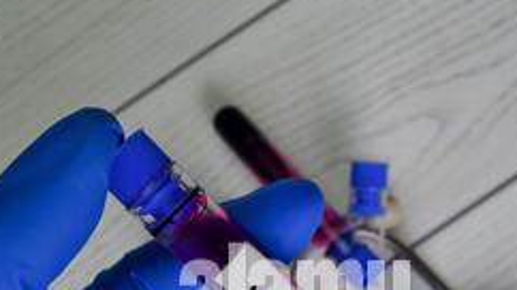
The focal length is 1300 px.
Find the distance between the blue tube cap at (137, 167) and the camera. 31.2cm.
